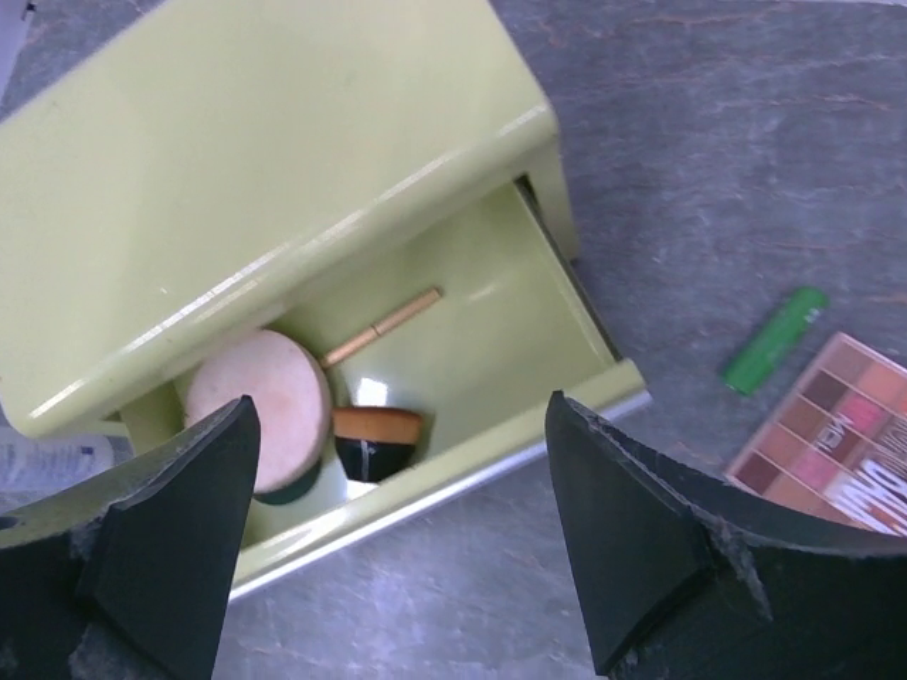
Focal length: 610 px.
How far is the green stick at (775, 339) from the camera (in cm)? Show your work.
Actual size ≈ 7.0 cm
Edge pixels: (733, 387), (820, 291)
Size in the image = √((820 − 733)² + (387 − 291)²) = 130 px
Distance from the camera = focal length × actual size / size in the image = 610 × 7.0 / 130 = 32.8 cm
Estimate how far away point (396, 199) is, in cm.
24.3
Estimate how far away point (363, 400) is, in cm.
33.8
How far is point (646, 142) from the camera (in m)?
0.393
